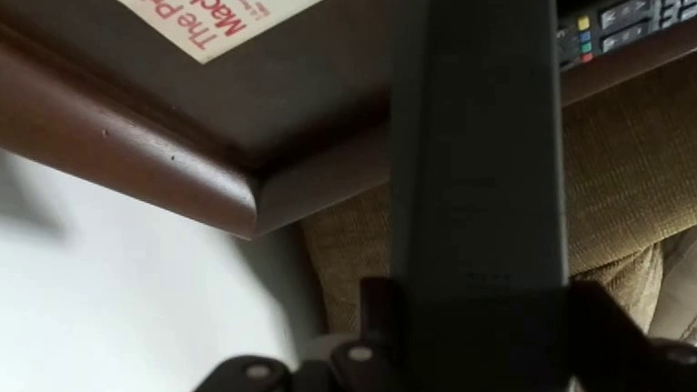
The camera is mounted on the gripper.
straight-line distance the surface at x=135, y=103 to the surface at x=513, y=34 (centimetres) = 19.8
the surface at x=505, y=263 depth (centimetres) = 15.8
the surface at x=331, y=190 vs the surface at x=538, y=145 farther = surface at x=331, y=190
